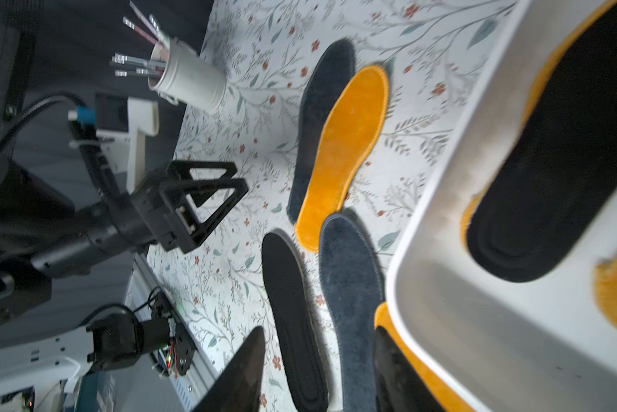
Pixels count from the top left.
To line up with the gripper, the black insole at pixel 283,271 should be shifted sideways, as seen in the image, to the right.
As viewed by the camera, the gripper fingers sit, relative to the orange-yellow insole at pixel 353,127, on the left.
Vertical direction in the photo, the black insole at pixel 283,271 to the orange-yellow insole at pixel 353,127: up.
